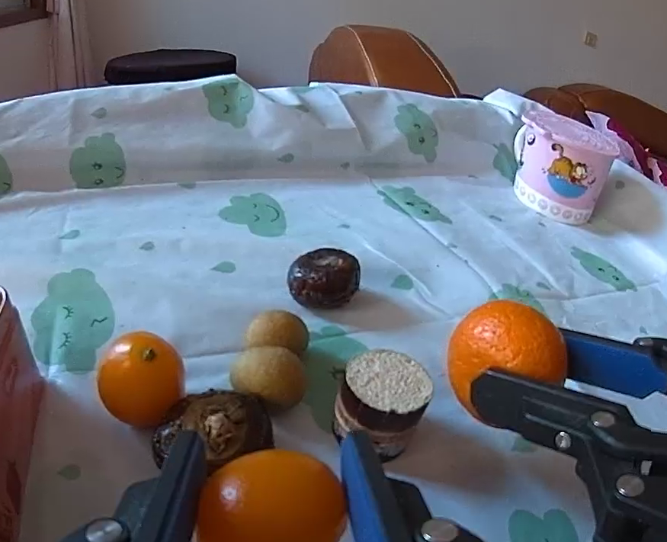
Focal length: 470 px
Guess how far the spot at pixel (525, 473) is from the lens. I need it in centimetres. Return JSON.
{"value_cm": 16.7}
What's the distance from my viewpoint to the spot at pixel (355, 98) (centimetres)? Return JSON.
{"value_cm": 42.5}
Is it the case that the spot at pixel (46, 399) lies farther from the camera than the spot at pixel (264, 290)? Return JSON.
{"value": false}
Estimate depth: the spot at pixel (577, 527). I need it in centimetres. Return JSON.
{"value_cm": 14.7}
